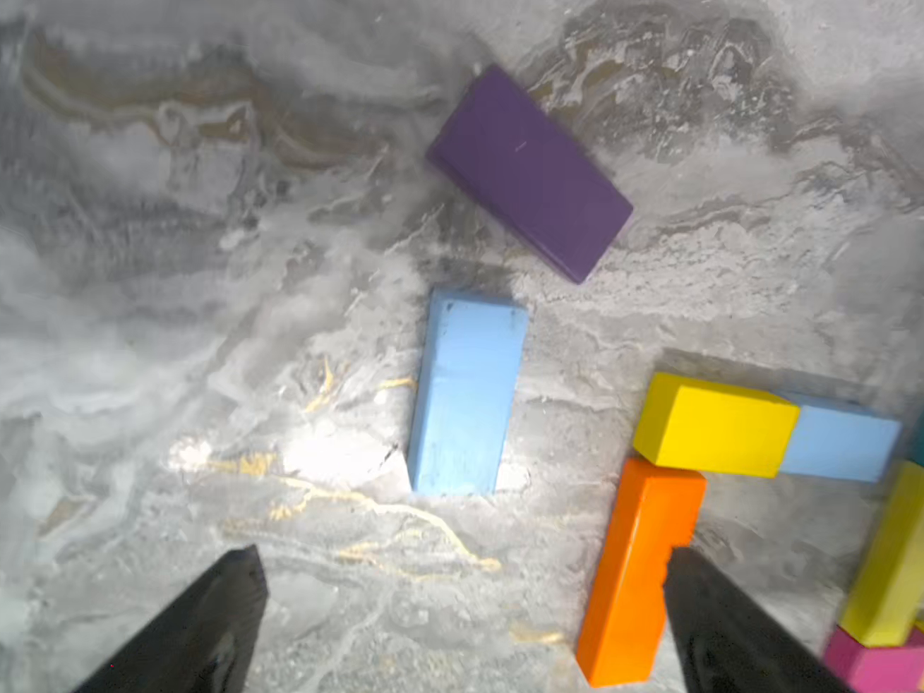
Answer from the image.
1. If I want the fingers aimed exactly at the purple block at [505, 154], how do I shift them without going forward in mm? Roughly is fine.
right: 12; up: 65
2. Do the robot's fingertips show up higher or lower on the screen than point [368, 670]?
higher
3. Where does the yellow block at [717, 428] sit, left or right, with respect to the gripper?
right
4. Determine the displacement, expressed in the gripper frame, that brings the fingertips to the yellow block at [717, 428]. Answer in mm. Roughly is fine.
right: 96; down: 31; forward: 80
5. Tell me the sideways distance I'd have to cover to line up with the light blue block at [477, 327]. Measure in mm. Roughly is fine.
right: 4
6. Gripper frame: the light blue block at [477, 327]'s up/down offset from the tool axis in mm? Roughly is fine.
up: 19
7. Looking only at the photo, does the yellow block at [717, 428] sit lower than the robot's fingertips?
no
